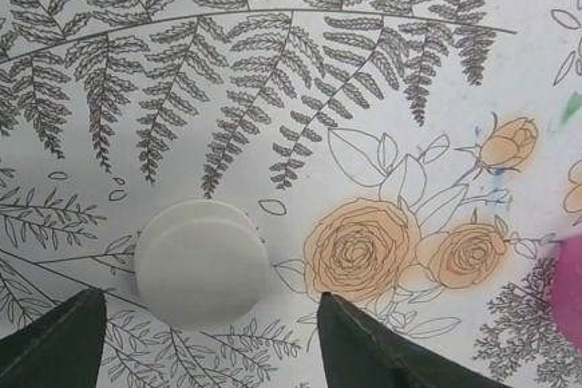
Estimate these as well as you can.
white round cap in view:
Yes
